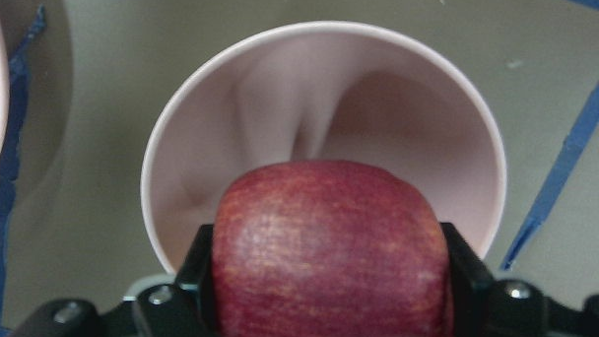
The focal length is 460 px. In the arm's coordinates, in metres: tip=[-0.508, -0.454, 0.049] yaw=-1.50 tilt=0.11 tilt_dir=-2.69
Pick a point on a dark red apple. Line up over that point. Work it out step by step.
Dark red apple: at (327, 265)
Going straight down, the gripper lands at: (324, 247)
Gap right in the image ≈ -0.003 m
Gap up in the image ≈ 0.017 m, ignoring height (the point only appears below the landing spot because of the viewpoint)
Image right, in the arm's axes = (cos(yaw), sin(yaw)) = (cos(-1.50), sin(-1.50)) = (0.071, -0.997)
Image up, in the arm's axes = (-sin(yaw), cos(yaw)) = (0.997, 0.071)
Move = gap right × image right + gap up × image up = -0.003 × (0.071, -0.997) + 0.017 × (0.997, 0.071) = (0.017, 0.004) m
Target = tip + move = (-0.508, -0.454) + (0.017, 0.004) = (-0.491, -0.450) m
Length of the move = √(0.017² + 0.004²) = 0.017 m
Lined up before the move (within 0.02 m)? 0.017 < 0.02, so yes
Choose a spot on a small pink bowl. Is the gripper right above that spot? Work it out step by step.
Small pink bowl: at (264, 98)
Going straight down, the gripper lands at: (324, 247)
Gap right in the image ≈ -0.021 m
Gap up in the image ≈ 0.042 m
Image right, in the arm's axes = (cos(yaw), sin(yaw)) = (cos(-1.50), sin(-1.50)) = (0.071, -0.997)
Image up, in the arm's axes = (-sin(yaw), cos(yaw)) = (0.997, 0.071)
Move = gap right × image right + gap up × image up = -0.021 × (0.071, -0.997) + 0.042 × (0.997, 0.071) = (0.040, 0.024) m
Target = tip + move = (-0.508, -0.454) + (0.040, 0.024) = (-0.468, -0.430) m
Length of the move = √(0.040² + 0.024²) = 0.047 m
Lined up (within 0.02 m)? 0.047 ≥ 0.02, so no
